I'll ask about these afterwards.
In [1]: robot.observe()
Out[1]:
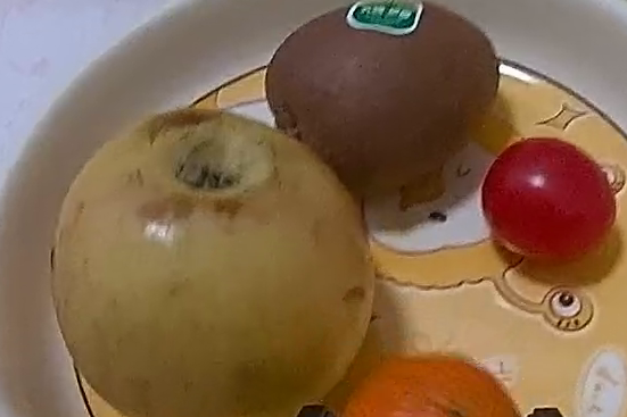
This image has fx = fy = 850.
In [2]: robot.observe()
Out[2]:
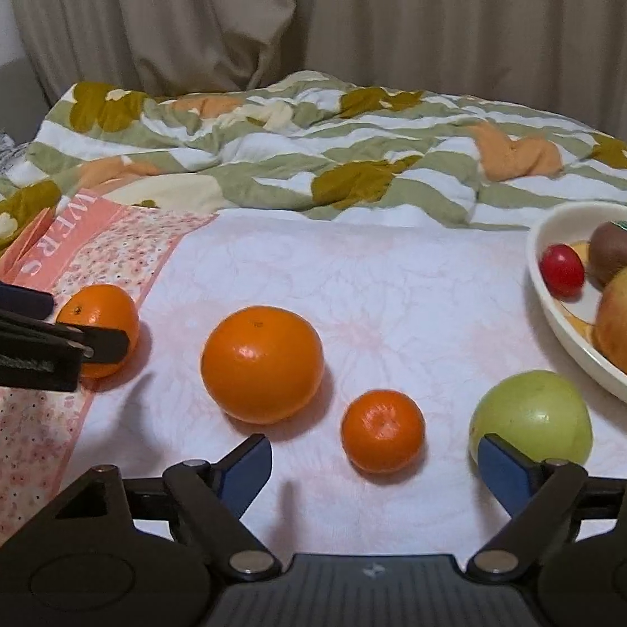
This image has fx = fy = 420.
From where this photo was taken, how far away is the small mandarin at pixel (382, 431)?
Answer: Approx. 17.0 cm.
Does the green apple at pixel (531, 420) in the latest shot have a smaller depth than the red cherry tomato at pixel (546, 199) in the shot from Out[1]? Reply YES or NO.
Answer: YES.
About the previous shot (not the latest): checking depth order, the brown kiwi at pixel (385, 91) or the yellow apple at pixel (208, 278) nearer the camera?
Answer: The yellow apple.
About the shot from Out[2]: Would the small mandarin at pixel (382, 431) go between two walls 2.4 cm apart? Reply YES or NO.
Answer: NO.
